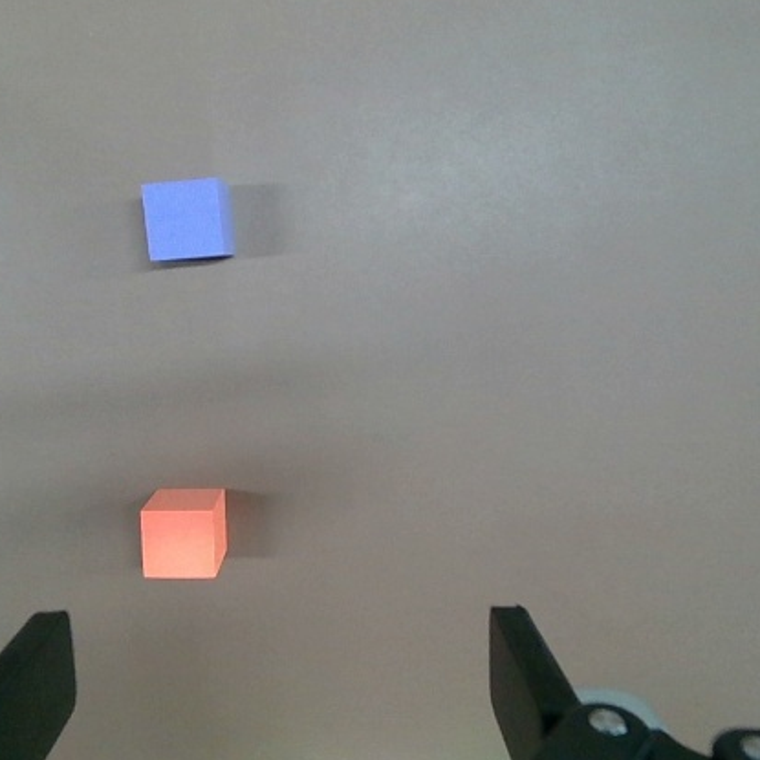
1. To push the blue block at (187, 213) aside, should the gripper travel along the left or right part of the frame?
Left
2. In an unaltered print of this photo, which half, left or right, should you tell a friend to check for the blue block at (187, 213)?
Left
